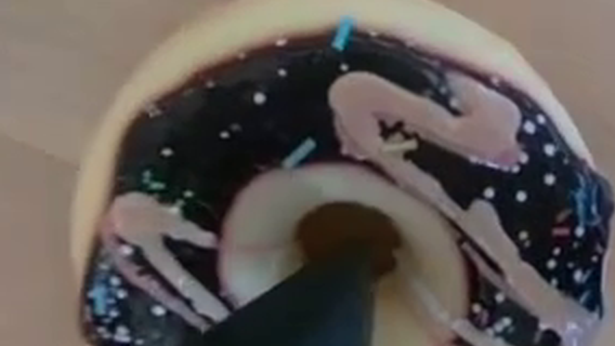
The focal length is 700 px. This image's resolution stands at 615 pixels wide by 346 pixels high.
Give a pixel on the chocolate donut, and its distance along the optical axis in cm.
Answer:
(341, 230), 9.8 cm

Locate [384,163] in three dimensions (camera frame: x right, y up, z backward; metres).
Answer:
(0.010, 0.001, -0.091)

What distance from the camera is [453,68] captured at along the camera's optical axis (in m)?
0.086

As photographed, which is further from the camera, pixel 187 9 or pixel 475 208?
pixel 187 9

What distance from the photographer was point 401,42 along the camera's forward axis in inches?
3.41

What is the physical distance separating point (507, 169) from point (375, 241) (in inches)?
0.83

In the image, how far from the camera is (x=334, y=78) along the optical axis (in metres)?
0.088

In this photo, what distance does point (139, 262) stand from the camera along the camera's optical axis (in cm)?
10.1

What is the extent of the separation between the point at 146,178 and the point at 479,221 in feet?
0.143

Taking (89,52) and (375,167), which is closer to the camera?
(375,167)

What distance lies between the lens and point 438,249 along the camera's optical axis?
96mm

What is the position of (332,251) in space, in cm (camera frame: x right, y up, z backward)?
(0.4, -1.1, -10.0)

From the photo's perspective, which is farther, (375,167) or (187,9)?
(187,9)

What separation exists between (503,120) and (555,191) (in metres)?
0.012

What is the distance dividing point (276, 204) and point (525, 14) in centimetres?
5.6

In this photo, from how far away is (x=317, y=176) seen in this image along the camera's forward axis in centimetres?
9.3

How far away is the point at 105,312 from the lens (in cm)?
10.6

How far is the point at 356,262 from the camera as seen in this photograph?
0.094 meters
